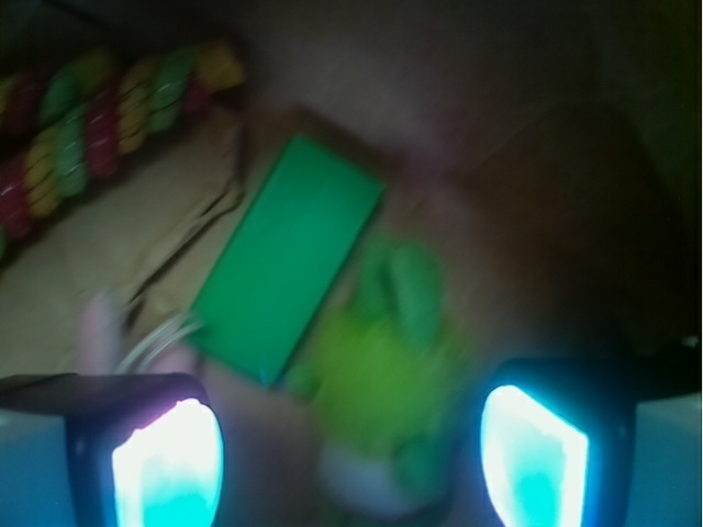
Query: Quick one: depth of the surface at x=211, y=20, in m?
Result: 0.099 m.
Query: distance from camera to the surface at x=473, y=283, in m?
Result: 0.109 m.
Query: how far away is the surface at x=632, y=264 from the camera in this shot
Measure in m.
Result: 0.107 m.
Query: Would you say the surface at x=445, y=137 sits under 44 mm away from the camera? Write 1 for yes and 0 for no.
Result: 0
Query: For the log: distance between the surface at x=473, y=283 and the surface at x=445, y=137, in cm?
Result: 4.4 cm.
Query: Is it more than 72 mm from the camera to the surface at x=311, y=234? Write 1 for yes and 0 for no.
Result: 1
